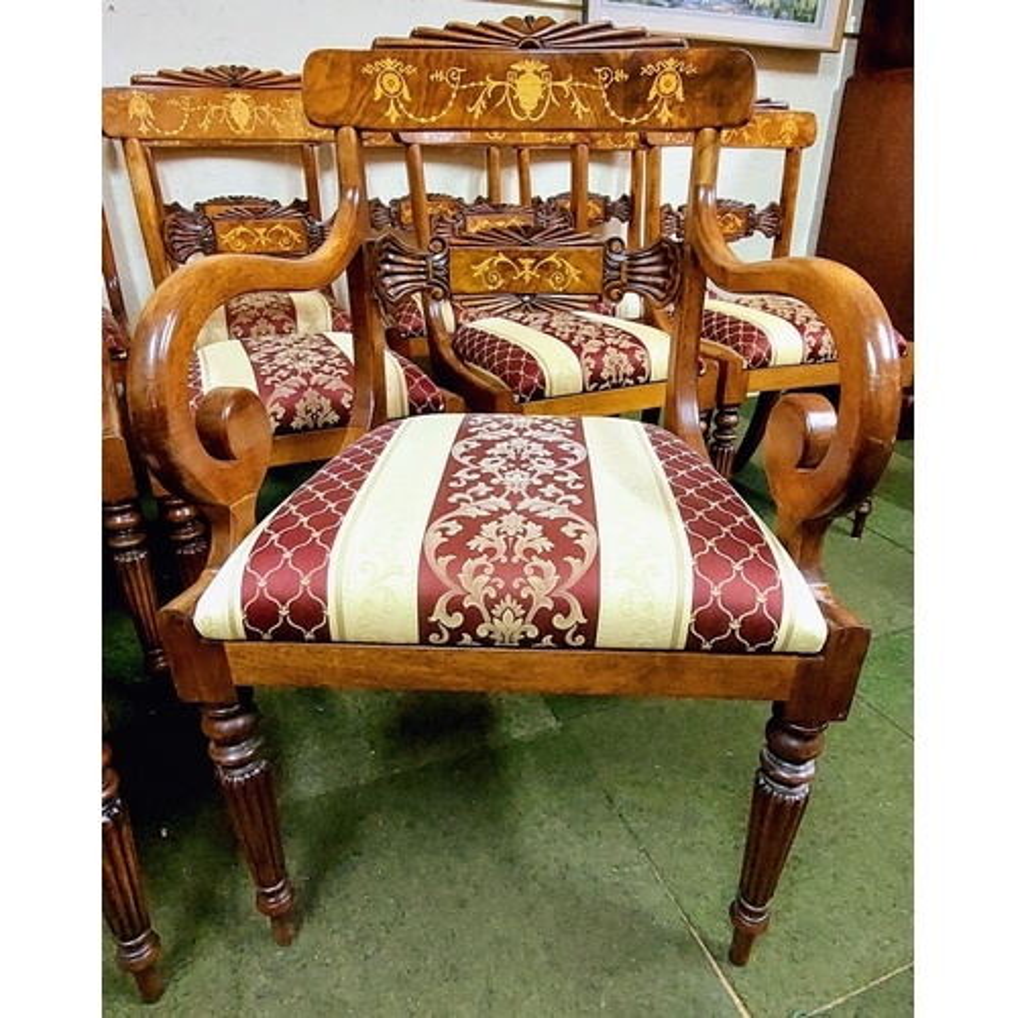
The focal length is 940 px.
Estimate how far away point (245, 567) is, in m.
0.781
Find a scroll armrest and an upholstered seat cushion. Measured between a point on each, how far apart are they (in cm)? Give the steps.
Scroll armrest: at (224, 416), depth ≈ 78.9 cm
Upholstered seat cushion: at (514, 548), depth ≈ 77.4 cm
Offset in the image plane ≈ 26.6 cm
Depth offset = 78.9 - 77.4 = 1.5 cm
Distance = sqrt(offset in the image plane^2 + depth offset^2) = sqrt(26.6^2 + 1.5^2) = 26.6 cm
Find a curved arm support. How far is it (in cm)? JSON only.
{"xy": [805, 424], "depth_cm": 76.6}
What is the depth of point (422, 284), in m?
1.087
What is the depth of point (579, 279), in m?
1.082
